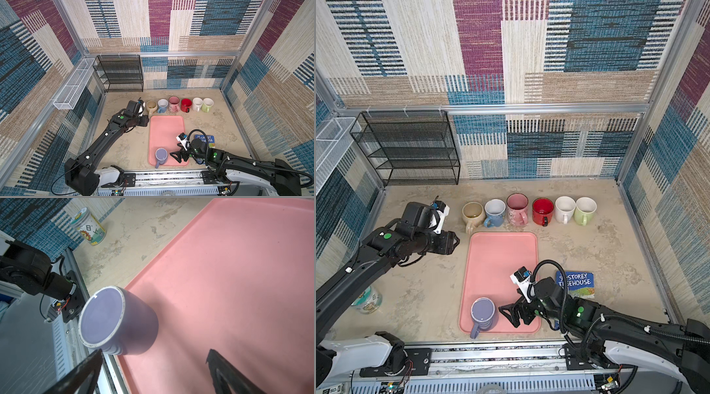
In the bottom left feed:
Need the farther of the surface at (31,318) and the purple mug at (115,323) from the camera.
That would be the surface at (31,318).
does the camera sit more than 35 centimetres from the surface at (160,328)
No
If I'm looking through this camera, how far away is the surface at (128,347)? No need to be exact.
14 centimetres or so.
I'm trying to figure out how much farther back the surface at (149,214) is than the surface at (201,356). Any idea? No need to be exact.
Around 21 centimetres deeper.
Does the camera see the surface at (53,299) at a greater distance than the surface at (265,263)?
Yes
